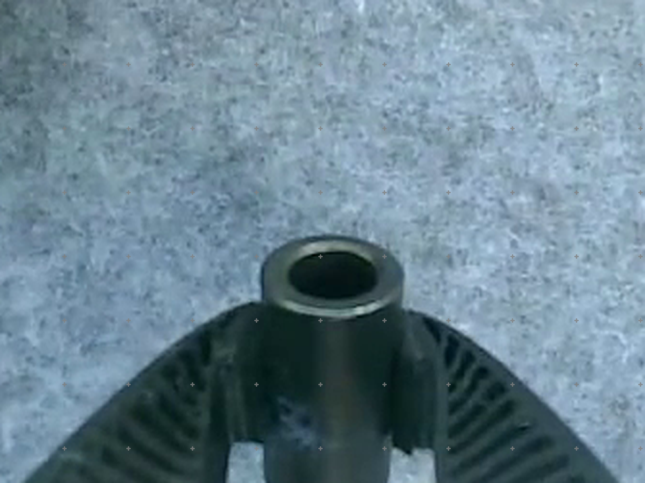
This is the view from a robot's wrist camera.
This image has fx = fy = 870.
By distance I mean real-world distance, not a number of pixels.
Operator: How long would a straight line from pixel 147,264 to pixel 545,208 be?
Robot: 6.5 cm.
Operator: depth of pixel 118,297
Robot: 14.8 cm.
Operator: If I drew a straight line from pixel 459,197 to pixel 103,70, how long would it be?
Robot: 6.3 cm.
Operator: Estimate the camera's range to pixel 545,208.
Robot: 13.7 cm.
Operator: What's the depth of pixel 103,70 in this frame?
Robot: 14.9 cm.
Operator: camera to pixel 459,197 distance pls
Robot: 13.9 cm.
